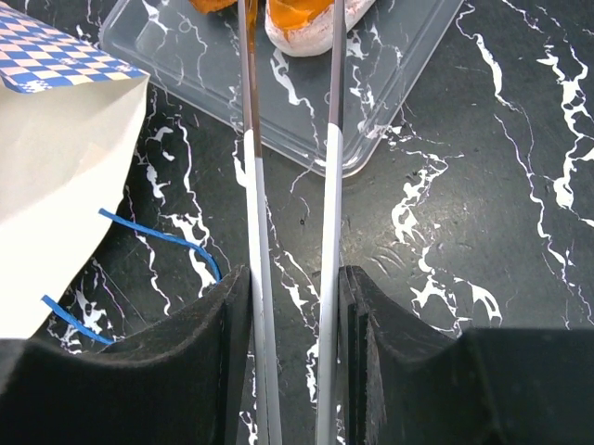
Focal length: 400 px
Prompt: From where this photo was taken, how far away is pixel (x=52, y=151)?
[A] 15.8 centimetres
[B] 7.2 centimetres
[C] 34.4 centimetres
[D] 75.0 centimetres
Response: C

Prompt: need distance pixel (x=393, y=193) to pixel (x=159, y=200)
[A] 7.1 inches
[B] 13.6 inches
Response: A

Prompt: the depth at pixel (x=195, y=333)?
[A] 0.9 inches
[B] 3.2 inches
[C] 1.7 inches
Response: B

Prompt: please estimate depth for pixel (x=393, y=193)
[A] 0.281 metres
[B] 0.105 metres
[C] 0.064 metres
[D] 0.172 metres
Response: A

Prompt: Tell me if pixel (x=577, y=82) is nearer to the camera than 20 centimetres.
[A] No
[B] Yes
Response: A

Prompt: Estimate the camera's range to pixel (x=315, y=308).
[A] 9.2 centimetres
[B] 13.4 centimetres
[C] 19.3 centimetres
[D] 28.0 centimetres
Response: D

